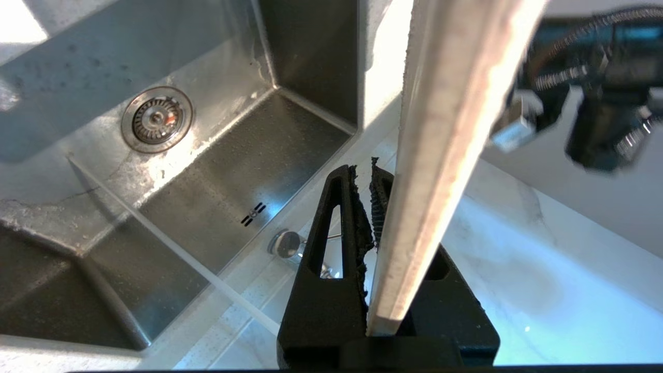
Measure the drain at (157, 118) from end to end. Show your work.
True size ≈ 11.5 cm
Endpoints: (126, 142), (186, 97)
Apparent size = √((186 − 126)² + (142 − 97)²) = 75 px
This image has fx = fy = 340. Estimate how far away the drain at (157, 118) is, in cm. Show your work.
Depth = focal length × true size ÷ apparent size = 340 × 11.5 ÷ 75 = 52.1 cm
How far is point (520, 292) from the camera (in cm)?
58.5
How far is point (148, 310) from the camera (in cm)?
49.7
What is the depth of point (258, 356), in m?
0.54
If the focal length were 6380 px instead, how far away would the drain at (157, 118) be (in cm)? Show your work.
Depth = focal length × true size ÷ apparent size = 6380 × 11.5 ÷ 75 = 978.3 cm
